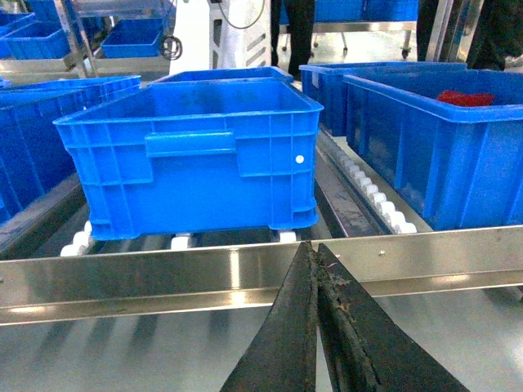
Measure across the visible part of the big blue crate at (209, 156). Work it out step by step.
True size ≈ 29.1 cm
Opposite edges: (76, 165), (313, 150)
Size in pixels = √((313 − 76)² + (165 − 150)²) = 237 px
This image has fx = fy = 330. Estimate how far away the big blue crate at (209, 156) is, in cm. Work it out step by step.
Depth = focal length × true size / size in pixels = 330 × 29.1 / 237 = 40.5 cm
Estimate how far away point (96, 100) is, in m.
0.851
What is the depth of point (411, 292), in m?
0.417
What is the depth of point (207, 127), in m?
0.381
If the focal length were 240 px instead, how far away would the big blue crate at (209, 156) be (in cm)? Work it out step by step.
Depth = focal length × true size / size in pixels = 240 × 29.1 / 237 = 29.5 cm
